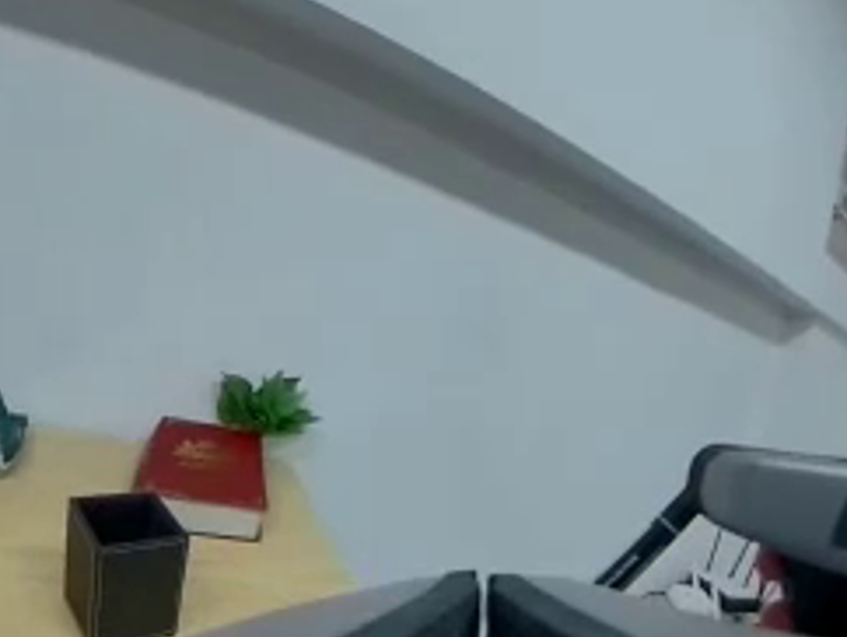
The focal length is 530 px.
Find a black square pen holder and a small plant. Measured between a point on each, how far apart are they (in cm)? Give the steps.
Black square pen holder: pixel (120, 565), depth ≈ 38.7 cm
Small plant: pixel (264, 407), depth ≈ 89.5 cm
Gap in the image plane ≈ 9.3 cm
Depth gap = 89.5 − 38.7 = 50.8 cm
Straight-line distance = √(gap in the image plane² + depth gap²) = √(9.3² + 50.8²) = 51.6 cm
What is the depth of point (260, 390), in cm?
90.0
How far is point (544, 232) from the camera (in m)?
1.197
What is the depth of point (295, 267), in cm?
91.6
